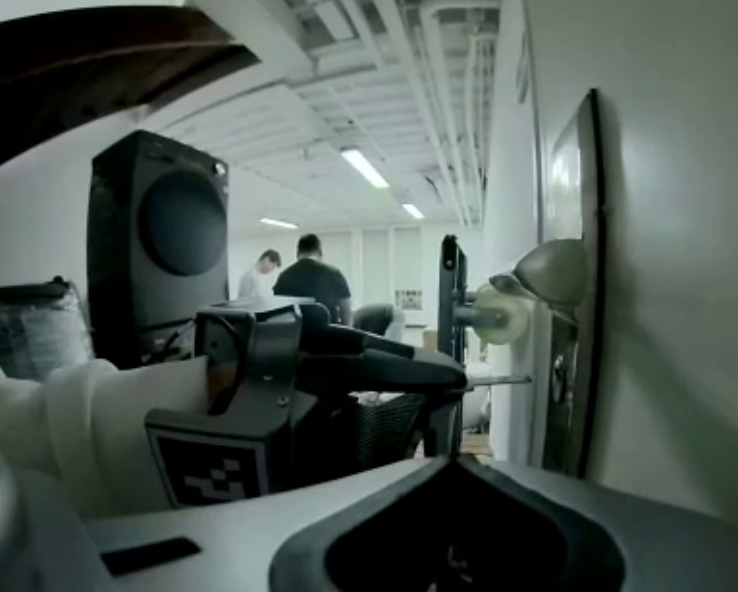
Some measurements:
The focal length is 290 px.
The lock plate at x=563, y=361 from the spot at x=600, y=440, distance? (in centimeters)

approximately 6.2 cm

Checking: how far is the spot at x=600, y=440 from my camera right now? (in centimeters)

approximately 13.0 cm

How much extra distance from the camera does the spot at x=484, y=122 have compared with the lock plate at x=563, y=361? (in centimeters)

approximately 195.9 cm

